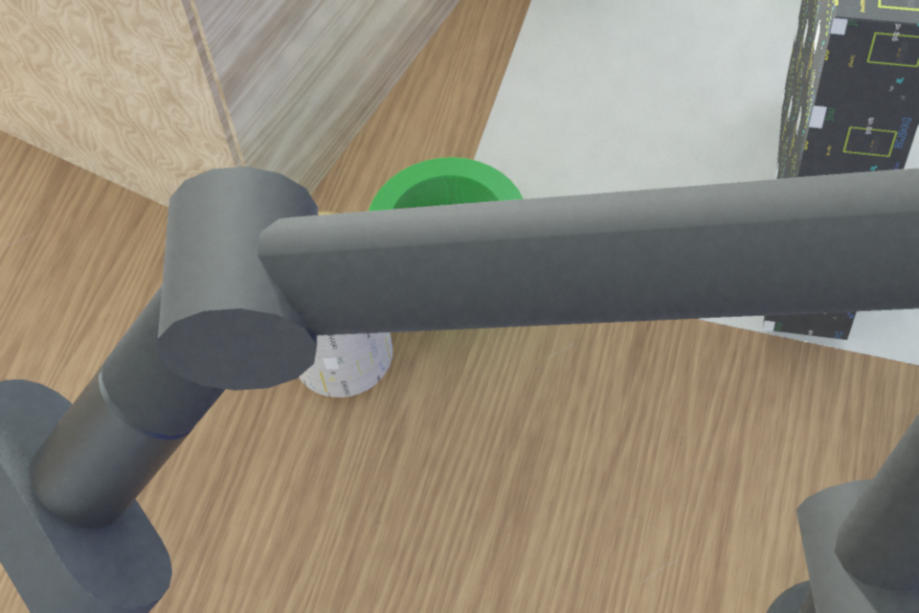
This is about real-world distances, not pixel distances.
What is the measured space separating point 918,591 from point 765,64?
1.663 feet

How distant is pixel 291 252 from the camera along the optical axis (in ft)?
1.67

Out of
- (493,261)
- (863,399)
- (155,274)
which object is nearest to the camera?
(493,261)

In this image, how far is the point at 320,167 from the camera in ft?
3.24

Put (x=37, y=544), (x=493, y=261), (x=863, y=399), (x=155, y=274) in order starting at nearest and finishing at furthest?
(x=493, y=261)
(x=37, y=544)
(x=863, y=399)
(x=155, y=274)

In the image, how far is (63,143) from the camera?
1.00 m

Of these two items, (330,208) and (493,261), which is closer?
(493,261)

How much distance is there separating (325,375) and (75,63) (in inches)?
10.21

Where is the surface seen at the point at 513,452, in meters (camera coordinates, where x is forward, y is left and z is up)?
(0.870, -0.034, -0.092)

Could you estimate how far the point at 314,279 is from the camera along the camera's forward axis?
0.51 metres

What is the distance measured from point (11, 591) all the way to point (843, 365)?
54.0 centimetres

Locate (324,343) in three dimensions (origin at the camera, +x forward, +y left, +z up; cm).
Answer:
(83.7, 8.2, -2.2)

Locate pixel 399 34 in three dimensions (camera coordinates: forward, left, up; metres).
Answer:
(1.014, 0.044, 0.200)

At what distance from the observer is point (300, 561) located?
83.9 centimetres

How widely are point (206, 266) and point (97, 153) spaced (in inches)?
20.12

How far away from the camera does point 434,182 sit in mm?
935

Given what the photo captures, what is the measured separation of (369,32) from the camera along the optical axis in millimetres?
970

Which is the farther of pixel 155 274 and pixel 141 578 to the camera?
pixel 155 274

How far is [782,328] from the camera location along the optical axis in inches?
35.35

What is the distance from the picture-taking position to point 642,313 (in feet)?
1.56

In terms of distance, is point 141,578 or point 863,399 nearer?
point 141,578

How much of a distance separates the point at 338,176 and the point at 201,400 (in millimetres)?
465

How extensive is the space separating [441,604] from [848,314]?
31.3cm
